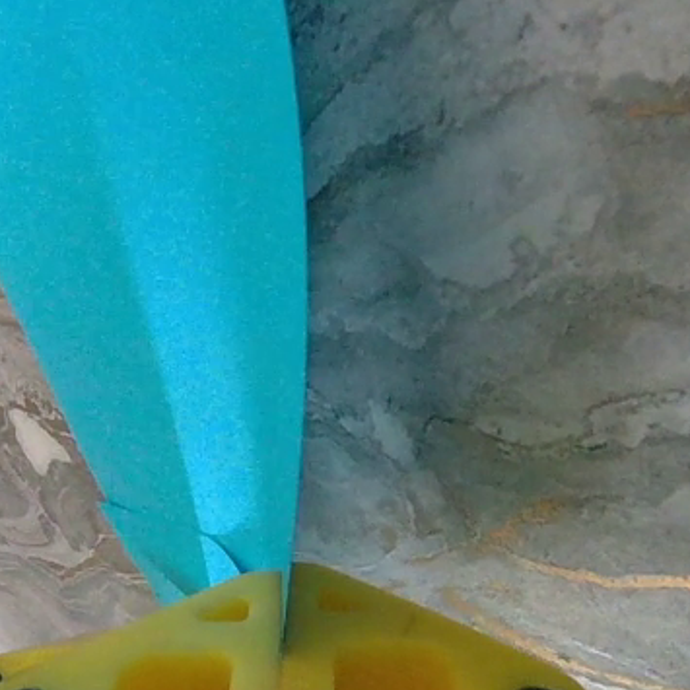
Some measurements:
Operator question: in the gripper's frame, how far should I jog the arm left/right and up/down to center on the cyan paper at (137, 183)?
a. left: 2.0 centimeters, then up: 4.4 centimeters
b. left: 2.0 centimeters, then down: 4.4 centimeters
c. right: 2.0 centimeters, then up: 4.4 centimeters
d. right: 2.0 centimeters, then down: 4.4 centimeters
a.
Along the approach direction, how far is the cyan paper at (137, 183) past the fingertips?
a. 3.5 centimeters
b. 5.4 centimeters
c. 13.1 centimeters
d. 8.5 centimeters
a.
